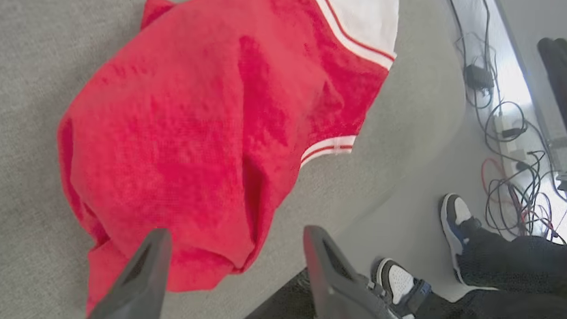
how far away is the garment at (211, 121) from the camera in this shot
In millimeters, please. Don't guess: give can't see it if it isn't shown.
158
